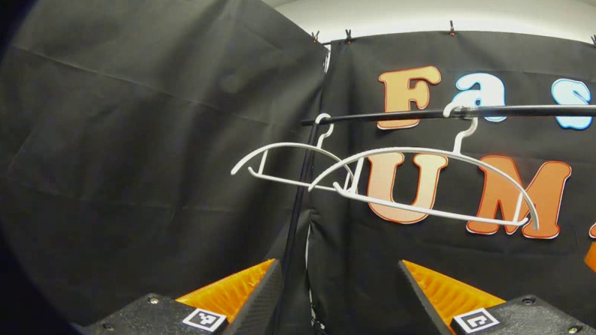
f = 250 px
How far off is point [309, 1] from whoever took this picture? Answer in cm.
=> About 191.9 cm
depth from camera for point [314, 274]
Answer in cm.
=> About 90.6 cm
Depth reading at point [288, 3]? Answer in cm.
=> About 205.9 cm
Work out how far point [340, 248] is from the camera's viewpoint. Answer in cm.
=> About 86.1 cm
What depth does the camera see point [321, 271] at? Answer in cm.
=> About 89.3 cm
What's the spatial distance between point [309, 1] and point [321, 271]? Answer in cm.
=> About 260.3 cm
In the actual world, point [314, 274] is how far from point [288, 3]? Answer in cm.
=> About 277.5 cm
